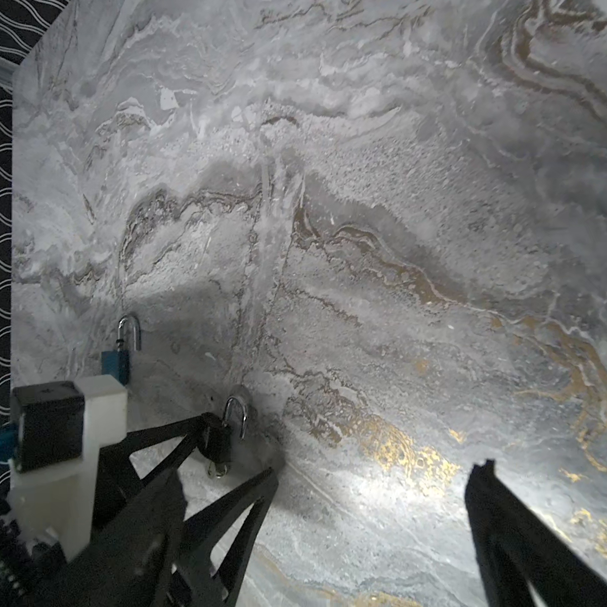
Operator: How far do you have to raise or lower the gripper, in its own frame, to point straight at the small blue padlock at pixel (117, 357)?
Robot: Down: 13.3 centimeters.
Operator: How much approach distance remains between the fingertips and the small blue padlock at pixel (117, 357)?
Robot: 23.8 centimeters.
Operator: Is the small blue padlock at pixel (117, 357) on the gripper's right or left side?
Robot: Left.
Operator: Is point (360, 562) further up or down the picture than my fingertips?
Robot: Down.
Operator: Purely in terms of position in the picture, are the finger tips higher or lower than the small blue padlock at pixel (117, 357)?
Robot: Lower.
